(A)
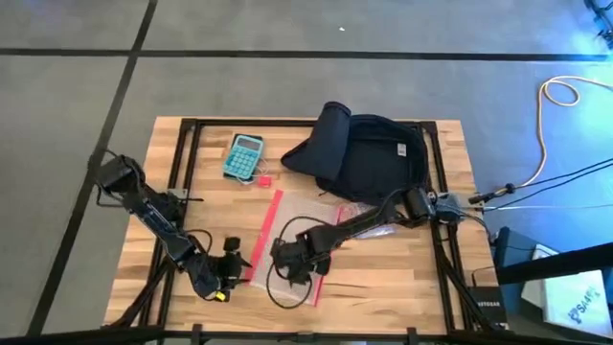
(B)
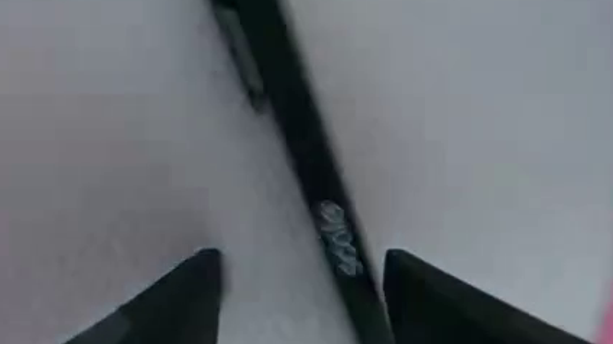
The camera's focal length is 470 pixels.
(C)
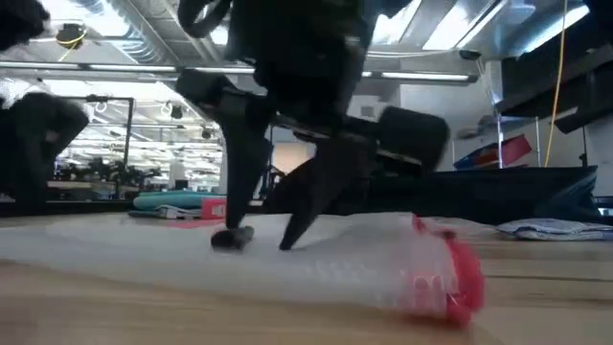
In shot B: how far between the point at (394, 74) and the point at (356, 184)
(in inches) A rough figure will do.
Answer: 1
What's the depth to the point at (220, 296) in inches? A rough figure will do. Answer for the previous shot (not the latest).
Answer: 4
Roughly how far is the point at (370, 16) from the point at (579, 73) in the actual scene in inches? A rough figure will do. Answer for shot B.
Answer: 3
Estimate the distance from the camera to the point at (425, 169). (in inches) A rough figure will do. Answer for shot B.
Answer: 5
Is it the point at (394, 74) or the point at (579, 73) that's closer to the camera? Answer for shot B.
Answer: point at (394, 74)
